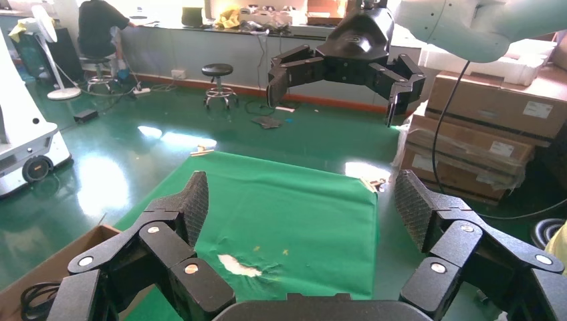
Q: Of the two, the spot at pixel <481, 77> and the spot at pixel <101, 188>, which one is farther back?
A: The spot at pixel <101, 188> lies farther out.
Q: which of the spot at pixel <113, 77> and the spot at pixel <469, 124> does the camera see from farther away
A: It would be the spot at pixel <113, 77>.
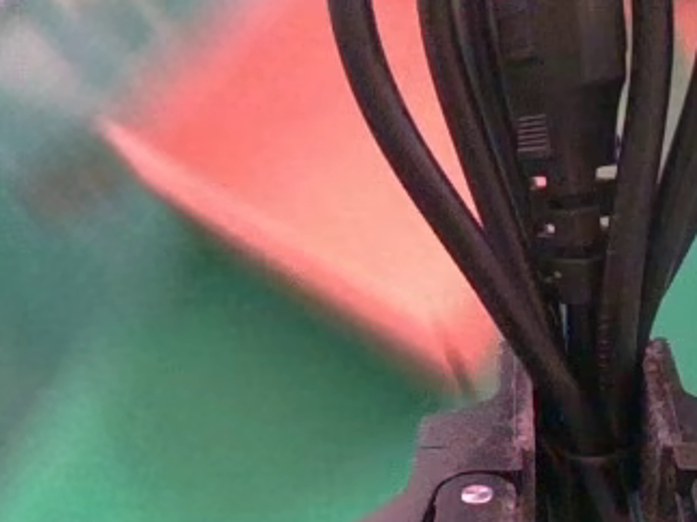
Q: Of the two, the spot at pixel <309, 76> and the spot at pixel <493, 108>, which one is farther back?
A: The spot at pixel <309, 76> lies farther out.
Q: which of the spot at pixel <221, 507> and the spot at pixel <652, 48> does the camera see from farther away
A: It would be the spot at pixel <221, 507>.
